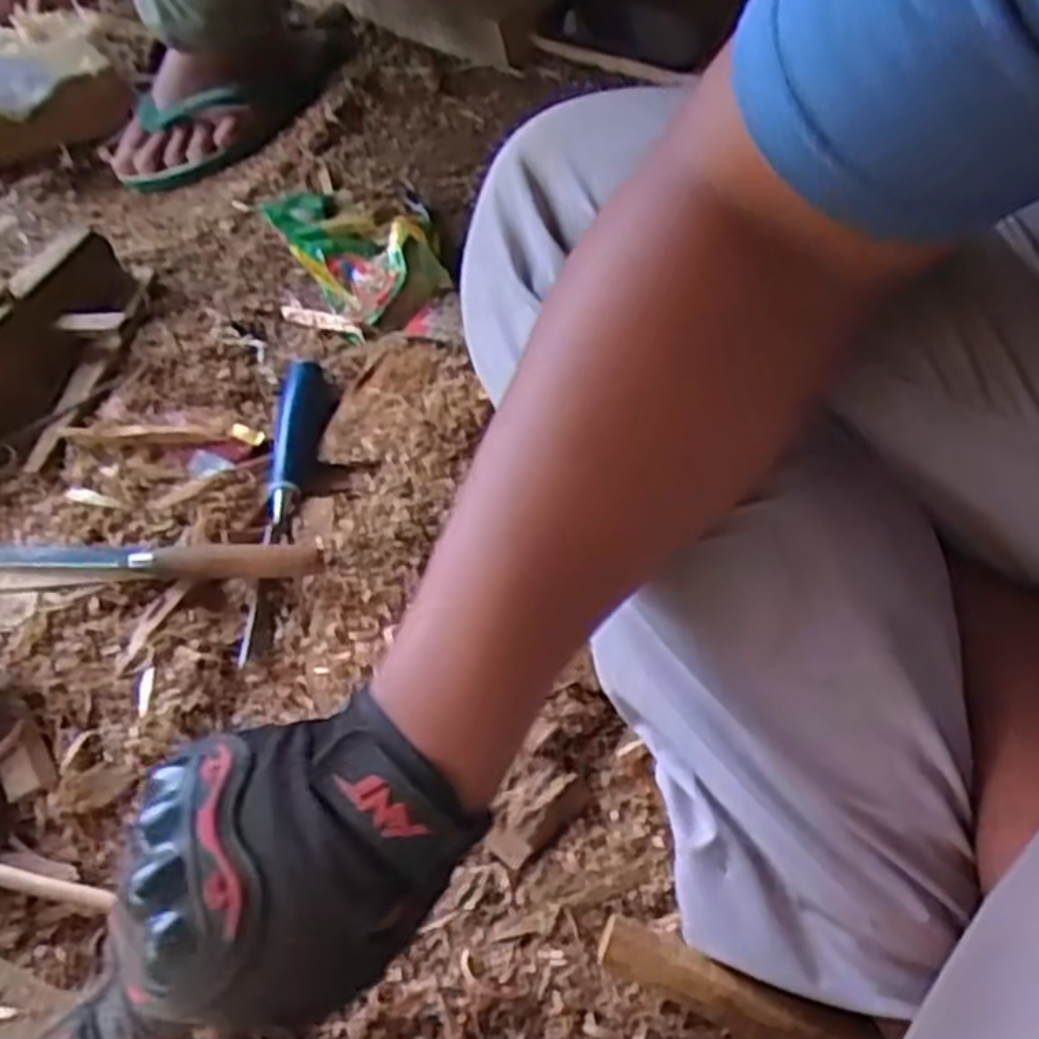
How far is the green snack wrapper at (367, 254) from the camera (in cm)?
75.6
